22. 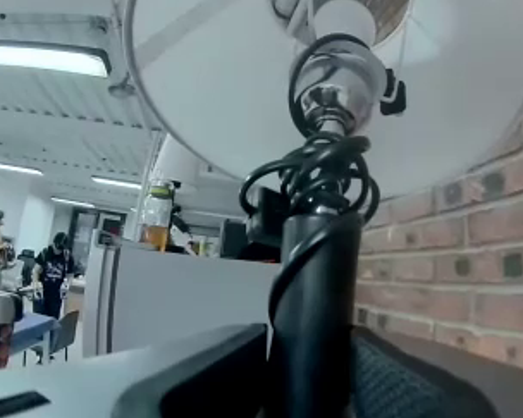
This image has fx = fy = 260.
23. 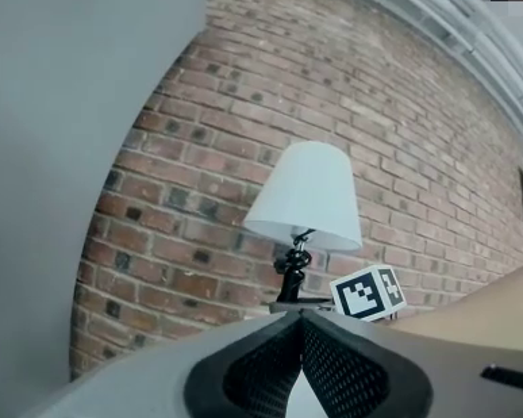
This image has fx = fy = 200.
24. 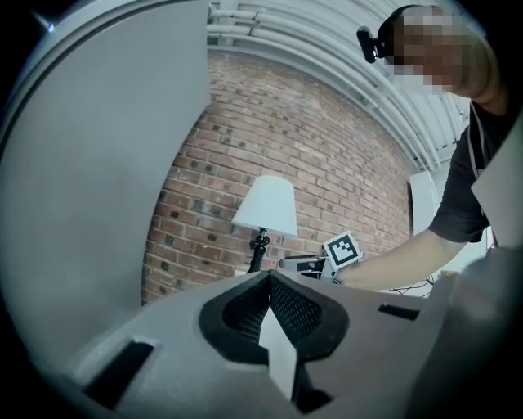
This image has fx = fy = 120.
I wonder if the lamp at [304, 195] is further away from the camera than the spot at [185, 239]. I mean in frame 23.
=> no
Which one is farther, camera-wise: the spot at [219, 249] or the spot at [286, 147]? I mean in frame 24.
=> the spot at [286, 147]
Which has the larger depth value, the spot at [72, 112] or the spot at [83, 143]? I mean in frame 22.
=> the spot at [83, 143]
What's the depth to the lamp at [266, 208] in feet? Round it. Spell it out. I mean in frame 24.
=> one foot
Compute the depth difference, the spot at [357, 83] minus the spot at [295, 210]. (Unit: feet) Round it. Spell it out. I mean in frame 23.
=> one foot
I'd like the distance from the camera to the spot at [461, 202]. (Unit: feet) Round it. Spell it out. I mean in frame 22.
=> one foot
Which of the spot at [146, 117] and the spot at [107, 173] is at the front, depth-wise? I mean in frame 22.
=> the spot at [146, 117]
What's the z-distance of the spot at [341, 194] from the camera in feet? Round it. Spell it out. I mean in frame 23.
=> one foot
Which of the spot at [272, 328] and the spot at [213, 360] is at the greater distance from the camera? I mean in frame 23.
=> the spot at [272, 328]
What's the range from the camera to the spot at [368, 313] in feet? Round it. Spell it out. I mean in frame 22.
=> two feet
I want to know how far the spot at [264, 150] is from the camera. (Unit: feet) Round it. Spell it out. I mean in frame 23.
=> two feet
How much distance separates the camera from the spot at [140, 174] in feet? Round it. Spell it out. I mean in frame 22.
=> thirteen feet
